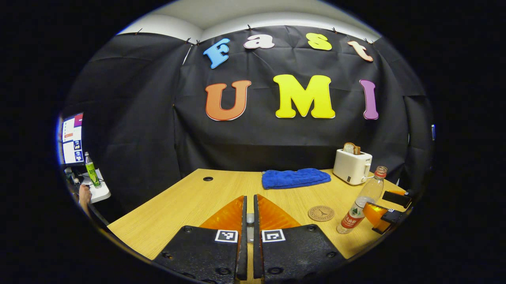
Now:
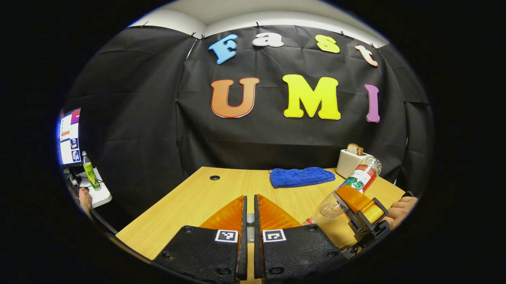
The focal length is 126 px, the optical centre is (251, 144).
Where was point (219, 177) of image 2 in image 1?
[212, 178]
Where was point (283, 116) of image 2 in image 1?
[275, 117]
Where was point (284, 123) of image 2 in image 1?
[276, 124]
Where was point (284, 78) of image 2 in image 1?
[274, 78]
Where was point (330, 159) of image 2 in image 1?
[326, 159]
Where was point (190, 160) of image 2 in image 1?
[187, 162]
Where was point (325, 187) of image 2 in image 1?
[319, 189]
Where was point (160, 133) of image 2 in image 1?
[158, 136]
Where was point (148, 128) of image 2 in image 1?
[147, 132]
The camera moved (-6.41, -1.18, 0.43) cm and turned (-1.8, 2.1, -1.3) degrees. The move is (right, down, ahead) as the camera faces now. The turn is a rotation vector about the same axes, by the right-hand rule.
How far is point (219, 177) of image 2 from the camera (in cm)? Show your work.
In image 1: (212, 178)
Lens distortion: too large to triangulate
Depth by eye ≈ 59.2 cm
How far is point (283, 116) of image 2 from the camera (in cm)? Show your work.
In image 1: (275, 117)
Lens distortion: too large to triangulate
Depth by eye ≈ 65.2 cm
